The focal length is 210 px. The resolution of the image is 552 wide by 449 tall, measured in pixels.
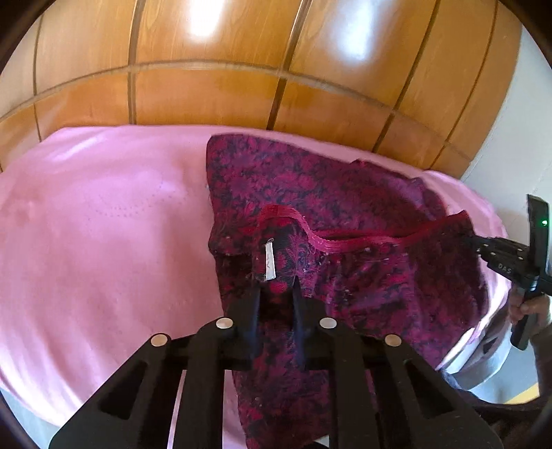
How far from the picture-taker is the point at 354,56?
390 millimetres

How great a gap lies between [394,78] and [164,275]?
72.8cm

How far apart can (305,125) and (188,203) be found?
0.440 m

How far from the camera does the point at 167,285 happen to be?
0.179 m

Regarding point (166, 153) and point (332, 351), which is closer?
point (332, 351)

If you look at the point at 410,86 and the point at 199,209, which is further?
the point at 410,86

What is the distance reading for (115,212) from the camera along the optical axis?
0.211 m

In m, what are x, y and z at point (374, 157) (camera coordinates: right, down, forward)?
(0.285, -0.215, 0.542)

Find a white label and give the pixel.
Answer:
(269, 261)

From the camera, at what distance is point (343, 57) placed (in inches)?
15.49

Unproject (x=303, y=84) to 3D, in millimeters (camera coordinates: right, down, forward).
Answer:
(71, -379, 447)

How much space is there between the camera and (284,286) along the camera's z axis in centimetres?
10.9

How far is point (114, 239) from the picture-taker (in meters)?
0.189

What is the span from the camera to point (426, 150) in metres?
0.668

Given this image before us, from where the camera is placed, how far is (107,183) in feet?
0.785

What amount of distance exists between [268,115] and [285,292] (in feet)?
1.714

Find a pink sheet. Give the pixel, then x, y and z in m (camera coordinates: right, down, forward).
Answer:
(104,225), at (-0.208, -0.009, 0.196)

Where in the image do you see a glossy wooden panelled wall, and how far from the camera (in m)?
(242, 52), 0.355 m

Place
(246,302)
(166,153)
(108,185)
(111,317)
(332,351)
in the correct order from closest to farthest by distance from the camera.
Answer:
1. (332,351)
2. (246,302)
3. (111,317)
4. (108,185)
5. (166,153)

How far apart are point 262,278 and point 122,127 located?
535 millimetres
